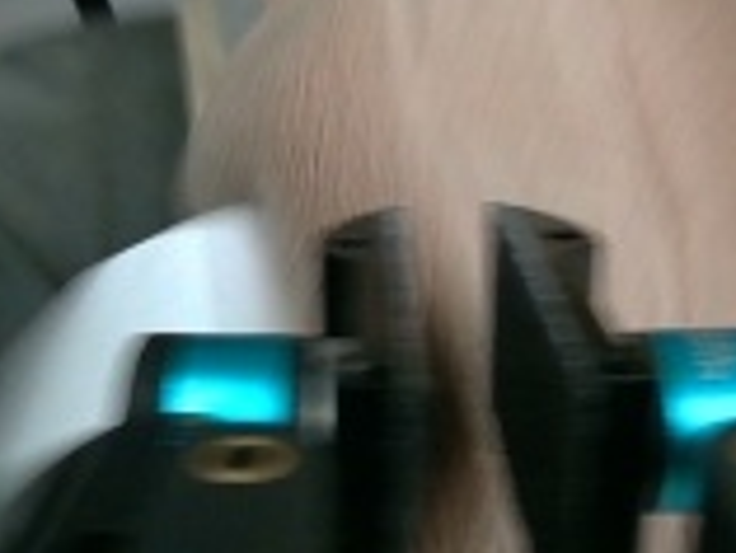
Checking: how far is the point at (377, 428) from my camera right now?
Its depth is about 8.5 centimeters.
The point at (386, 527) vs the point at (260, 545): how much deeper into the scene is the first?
Around 2.3 centimeters deeper.
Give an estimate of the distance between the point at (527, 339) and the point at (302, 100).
11.1 centimeters or so.
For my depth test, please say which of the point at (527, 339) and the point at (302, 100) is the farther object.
The point at (302, 100), I'd say.
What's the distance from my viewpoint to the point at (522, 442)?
The depth is 10.2 centimeters.
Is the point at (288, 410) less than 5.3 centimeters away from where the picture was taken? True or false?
False.
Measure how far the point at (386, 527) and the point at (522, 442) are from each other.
That's roughly 2.2 centimeters.
